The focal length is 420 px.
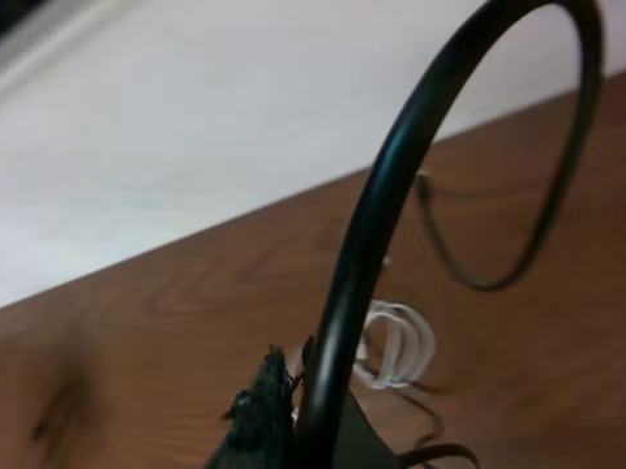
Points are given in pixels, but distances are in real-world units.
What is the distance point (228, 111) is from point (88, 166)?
8.28 inches

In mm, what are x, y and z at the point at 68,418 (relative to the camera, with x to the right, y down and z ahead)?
(-421, 318, 697)

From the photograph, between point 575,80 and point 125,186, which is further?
point 125,186

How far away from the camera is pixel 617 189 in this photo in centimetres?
46.8

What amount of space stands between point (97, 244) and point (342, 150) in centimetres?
45.8

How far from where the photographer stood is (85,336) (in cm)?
75.6

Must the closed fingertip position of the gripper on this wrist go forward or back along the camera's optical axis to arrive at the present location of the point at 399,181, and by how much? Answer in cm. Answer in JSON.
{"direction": "back", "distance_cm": 2.5}

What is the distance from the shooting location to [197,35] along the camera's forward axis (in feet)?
1.263

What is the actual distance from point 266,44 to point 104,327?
58.9 centimetres

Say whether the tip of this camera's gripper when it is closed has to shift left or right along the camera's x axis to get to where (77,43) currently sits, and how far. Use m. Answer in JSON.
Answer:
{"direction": "left", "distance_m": 0.211}

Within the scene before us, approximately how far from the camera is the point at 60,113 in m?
0.445

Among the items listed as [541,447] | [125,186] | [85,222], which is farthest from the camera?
[85,222]

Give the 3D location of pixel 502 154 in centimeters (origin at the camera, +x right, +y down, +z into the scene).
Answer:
(23.3, -9.9, 53.7)

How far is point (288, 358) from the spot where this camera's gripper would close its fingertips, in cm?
48.6

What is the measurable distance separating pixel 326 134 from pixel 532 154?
24.8 centimetres

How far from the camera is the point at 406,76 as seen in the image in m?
0.470

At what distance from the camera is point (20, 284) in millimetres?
824

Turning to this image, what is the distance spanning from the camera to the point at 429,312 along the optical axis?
0.505 meters

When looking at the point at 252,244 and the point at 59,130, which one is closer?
the point at 59,130

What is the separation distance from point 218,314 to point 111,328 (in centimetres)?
23.9

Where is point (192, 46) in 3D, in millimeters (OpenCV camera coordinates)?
(-115, -180, 394)

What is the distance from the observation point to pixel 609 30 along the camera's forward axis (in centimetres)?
46.0

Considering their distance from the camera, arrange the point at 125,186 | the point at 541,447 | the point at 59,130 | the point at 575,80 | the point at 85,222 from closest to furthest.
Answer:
the point at 541,447, the point at 59,130, the point at 575,80, the point at 125,186, the point at 85,222

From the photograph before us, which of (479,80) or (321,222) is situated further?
(321,222)

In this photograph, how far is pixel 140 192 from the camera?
595 millimetres

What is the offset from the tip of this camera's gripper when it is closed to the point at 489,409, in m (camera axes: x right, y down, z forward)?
(0.186, 0.145, 0.348)

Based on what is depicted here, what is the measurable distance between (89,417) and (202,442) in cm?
24.6
